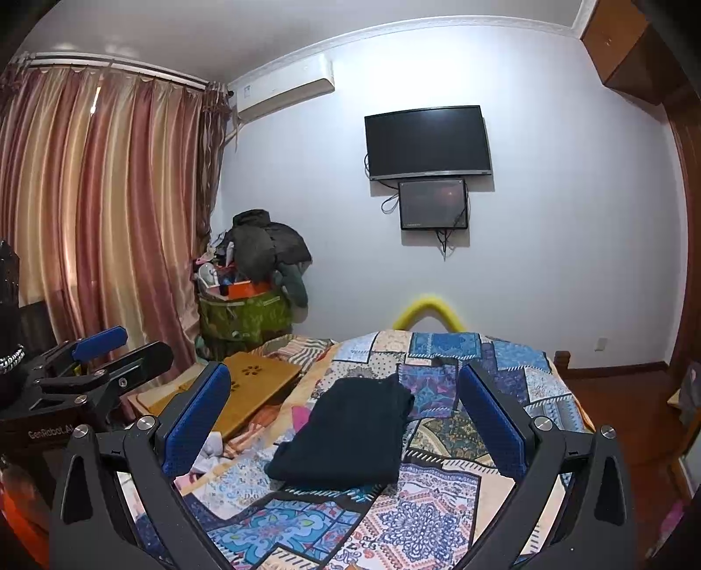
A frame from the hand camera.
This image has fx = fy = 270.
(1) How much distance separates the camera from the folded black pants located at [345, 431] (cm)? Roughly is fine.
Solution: 47 centimetres
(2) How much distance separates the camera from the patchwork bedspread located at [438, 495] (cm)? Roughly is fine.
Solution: 35 centimetres
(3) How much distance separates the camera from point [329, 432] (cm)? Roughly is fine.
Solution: 47 centimetres
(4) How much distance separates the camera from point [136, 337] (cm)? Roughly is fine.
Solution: 130 centimetres
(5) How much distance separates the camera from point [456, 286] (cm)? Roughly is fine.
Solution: 153 centimetres
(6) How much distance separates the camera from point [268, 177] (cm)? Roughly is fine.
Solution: 190 centimetres
